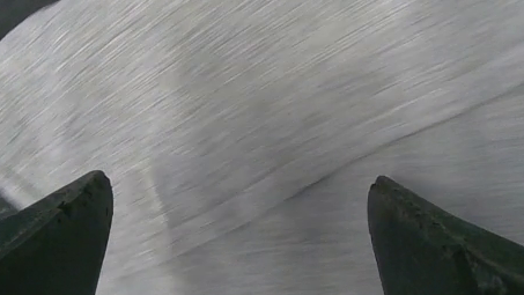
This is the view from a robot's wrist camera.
| the grey cloth at column 441, row 14 depth value | 152 mm |
| the grey cloth at column 441, row 14 left/right of gripper | Right |
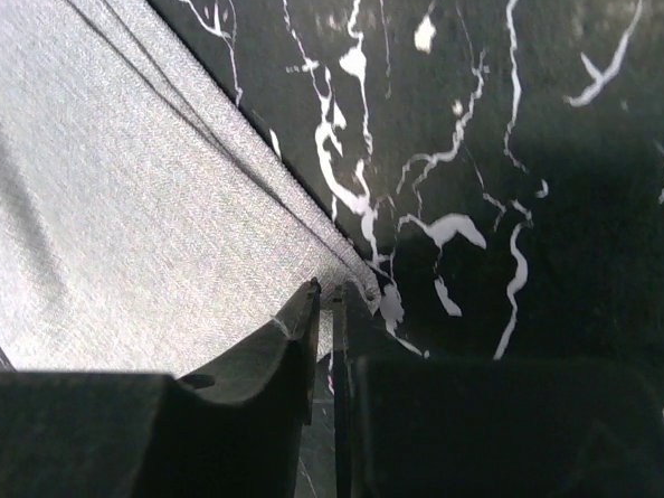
| the grey cloth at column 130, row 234 depth value | 218 mm |
| the grey cloth left/right of gripper | Left |
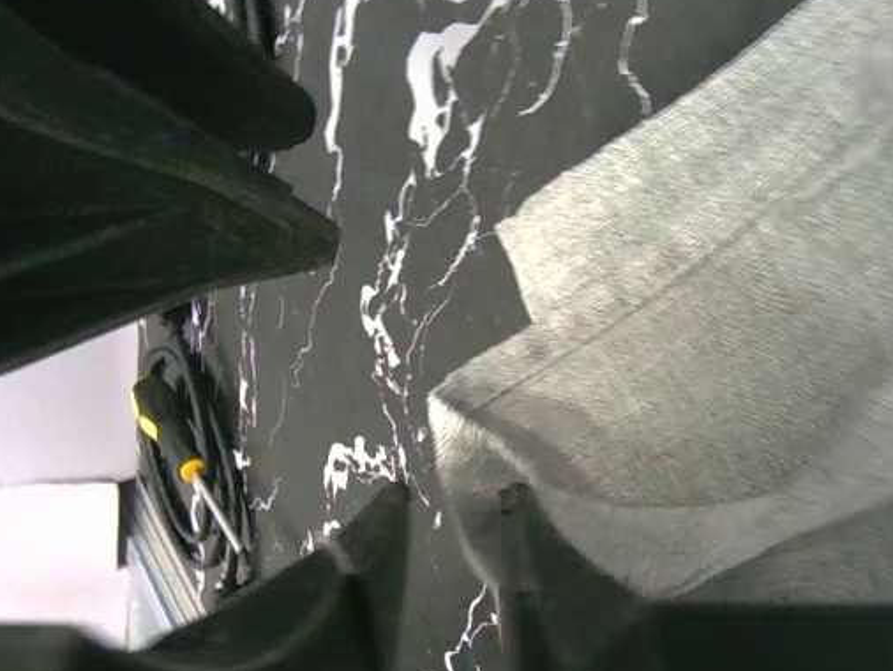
| the grey cloth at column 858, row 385 depth value | 135 mm |
| the grey cloth left/right of gripper | Right |
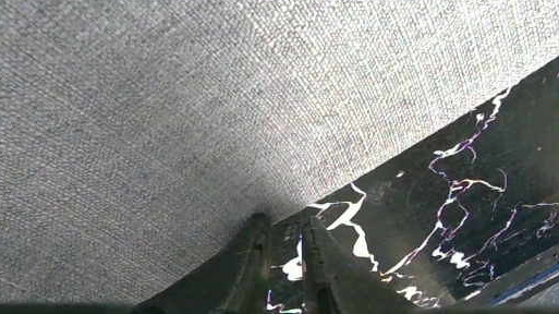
| the grey cloth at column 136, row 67 depth value | 91 mm |
| the grey cloth left/right of gripper | Left |
